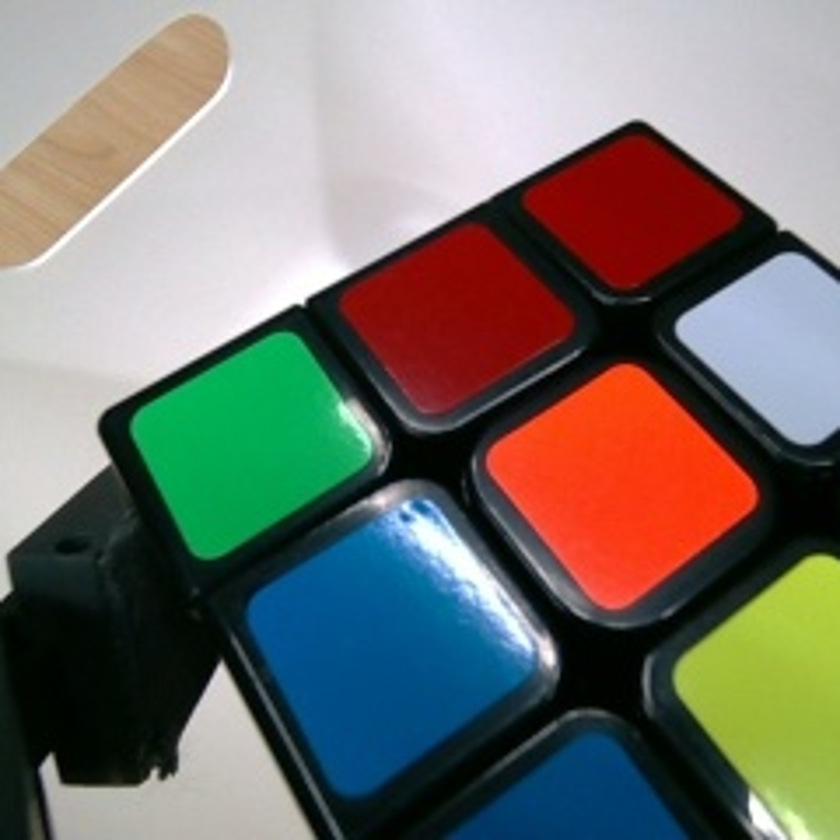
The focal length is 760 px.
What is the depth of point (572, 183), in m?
0.087
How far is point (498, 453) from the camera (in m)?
0.071
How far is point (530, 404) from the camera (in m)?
0.073
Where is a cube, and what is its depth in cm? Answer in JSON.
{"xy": [628, 509], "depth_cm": 6.8}
